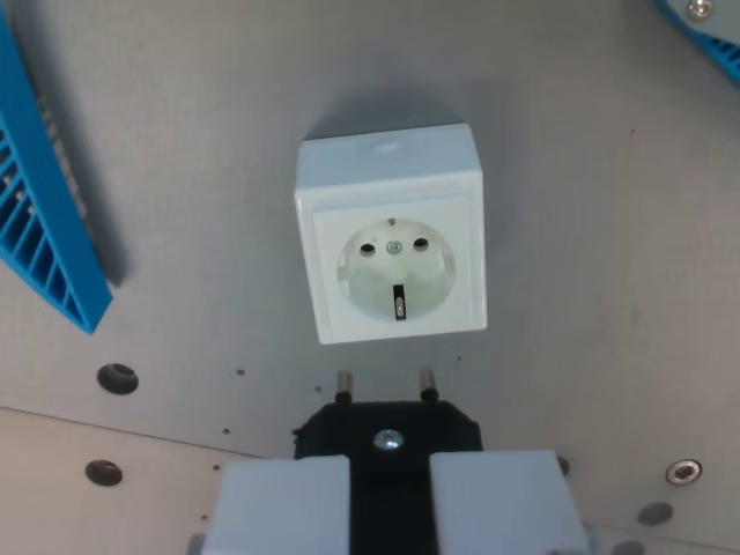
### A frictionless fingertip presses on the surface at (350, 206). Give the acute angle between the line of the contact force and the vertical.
15°.

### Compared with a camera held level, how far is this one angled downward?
60°.

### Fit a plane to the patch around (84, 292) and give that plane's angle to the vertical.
2°.

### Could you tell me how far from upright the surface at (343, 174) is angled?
3°.

